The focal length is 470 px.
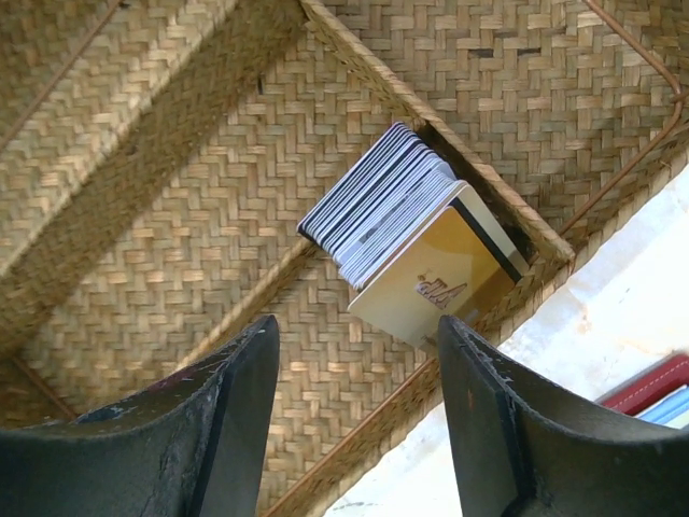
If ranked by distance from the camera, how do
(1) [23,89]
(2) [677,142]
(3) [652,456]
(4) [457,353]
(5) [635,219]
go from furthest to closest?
(1) [23,89], (5) [635,219], (2) [677,142], (4) [457,353], (3) [652,456]

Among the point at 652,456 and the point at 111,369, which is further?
the point at 111,369

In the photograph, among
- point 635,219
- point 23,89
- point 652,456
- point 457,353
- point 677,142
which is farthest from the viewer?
point 23,89

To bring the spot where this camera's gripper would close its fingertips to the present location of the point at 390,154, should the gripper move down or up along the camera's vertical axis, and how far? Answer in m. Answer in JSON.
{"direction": "up", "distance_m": 0.059}

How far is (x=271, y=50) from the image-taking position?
23.3 centimetres

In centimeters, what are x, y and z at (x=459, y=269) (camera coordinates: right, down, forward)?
(4.7, 0.5, 19.0)

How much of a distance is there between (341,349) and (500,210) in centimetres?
11.2

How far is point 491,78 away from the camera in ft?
0.74

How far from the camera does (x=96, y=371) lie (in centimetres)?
27.3

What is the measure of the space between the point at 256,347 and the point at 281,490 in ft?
0.59

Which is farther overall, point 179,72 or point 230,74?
point 230,74

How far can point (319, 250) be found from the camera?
24.6cm

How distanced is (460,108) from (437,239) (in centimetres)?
9.1

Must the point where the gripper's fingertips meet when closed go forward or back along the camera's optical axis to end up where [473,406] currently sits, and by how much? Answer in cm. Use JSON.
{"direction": "back", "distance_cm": 5.0}

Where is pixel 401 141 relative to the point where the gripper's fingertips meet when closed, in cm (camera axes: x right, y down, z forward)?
(1.6, -6.4, 1.9)

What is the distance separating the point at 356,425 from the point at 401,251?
0.406ft

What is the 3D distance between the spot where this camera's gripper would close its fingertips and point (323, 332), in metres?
0.10

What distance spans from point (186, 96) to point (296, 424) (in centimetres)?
17.5

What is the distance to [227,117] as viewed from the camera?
24.8 cm

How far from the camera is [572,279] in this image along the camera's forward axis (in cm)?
22.8

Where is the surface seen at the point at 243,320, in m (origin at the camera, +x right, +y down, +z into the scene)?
(-0.054, 0.033, 0.254)

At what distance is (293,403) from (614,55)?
24.0cm

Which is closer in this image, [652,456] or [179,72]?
[652,456]

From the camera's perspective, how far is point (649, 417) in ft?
0.71

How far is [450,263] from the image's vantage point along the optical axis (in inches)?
7.27

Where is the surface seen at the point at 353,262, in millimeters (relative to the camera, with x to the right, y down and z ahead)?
(4, 1, 174)

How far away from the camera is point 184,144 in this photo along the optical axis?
0.24 m
